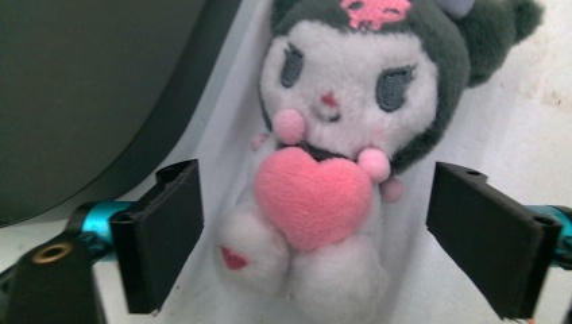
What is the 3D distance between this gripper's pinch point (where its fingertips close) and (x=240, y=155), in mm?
33

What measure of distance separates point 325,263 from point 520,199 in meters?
0.10

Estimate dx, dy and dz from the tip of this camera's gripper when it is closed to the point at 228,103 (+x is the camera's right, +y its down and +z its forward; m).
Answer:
(-0.035, -0.033, 0.014)

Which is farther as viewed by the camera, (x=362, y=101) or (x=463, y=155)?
(x=463, y=155)

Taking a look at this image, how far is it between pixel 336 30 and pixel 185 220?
0.07 meters

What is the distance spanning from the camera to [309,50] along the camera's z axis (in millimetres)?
78

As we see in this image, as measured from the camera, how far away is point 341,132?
7.7cm

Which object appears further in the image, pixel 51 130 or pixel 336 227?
pixel 51 130

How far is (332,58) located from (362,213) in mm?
40

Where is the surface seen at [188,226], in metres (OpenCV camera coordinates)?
(-0.029, 0.019, 0.088)

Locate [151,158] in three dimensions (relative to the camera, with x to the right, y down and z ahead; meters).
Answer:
(-0.053, -0.001, 0.115)

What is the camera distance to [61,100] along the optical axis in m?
0.13

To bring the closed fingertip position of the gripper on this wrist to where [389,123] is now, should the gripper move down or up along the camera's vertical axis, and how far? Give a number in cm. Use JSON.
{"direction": "up", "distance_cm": 1.7}

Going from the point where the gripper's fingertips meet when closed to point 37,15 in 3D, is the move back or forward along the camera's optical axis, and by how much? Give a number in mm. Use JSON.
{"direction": "forward", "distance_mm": 19}

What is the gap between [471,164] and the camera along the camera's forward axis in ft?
0.40

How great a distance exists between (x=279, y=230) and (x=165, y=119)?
0.06 m

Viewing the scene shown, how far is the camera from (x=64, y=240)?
0.207 feet

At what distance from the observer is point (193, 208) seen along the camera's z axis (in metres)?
0.09

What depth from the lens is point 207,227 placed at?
122 millimetres

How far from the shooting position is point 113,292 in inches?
4.02

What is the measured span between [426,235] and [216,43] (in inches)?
4.65

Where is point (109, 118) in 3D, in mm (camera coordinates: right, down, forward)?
(-76, -19, 126)

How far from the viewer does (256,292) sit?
76 mm

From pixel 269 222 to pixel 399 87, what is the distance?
47mm

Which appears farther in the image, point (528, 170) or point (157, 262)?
point (528, 170)
